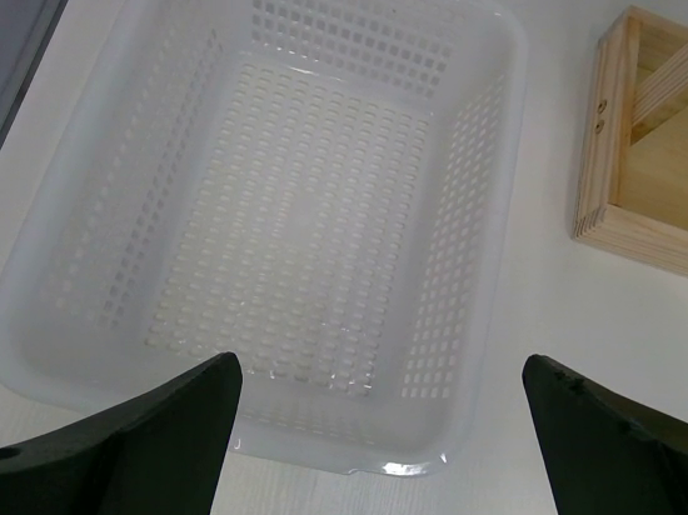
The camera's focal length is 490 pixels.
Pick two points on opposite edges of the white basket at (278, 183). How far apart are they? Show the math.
True span ≈ 26.2 cm
Edges: (47, 173), (499, 252)
Span in the image = √((499 - 47)² + (252 - 173)²) = 459 px
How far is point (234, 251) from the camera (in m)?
0.38
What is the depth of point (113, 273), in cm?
31.2
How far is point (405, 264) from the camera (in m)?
0.41
